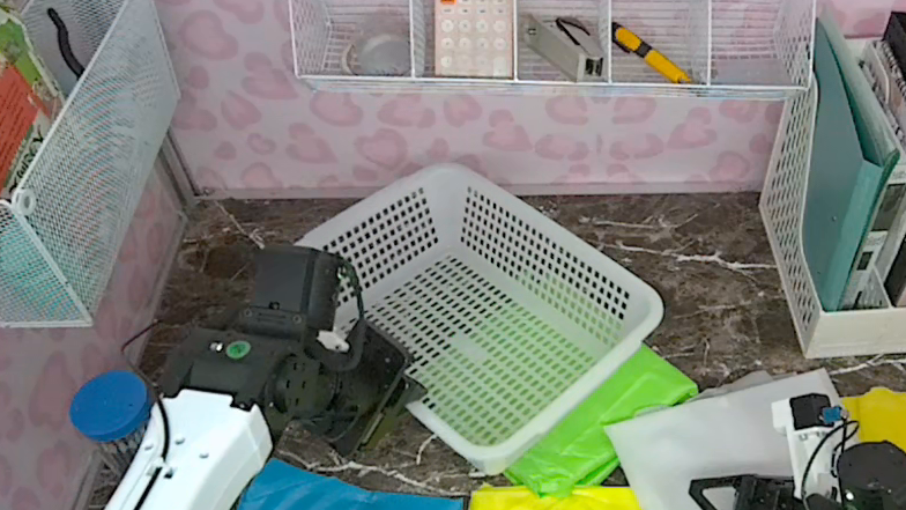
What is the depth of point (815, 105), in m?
0.964
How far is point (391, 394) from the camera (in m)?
0.713
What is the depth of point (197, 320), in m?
1.098
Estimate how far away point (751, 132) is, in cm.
119.4
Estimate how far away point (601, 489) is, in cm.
92.6
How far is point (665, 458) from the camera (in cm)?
92.7
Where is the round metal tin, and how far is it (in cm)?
(370, 52), 95.4 cm
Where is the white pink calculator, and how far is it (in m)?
(474, 12), 0.966 m
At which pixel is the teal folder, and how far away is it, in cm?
(851, 164), 83.4 cm
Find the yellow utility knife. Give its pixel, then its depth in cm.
(622, 36), 100.6 cm
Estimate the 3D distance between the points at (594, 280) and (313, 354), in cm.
35.4
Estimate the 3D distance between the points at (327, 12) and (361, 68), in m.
0.099
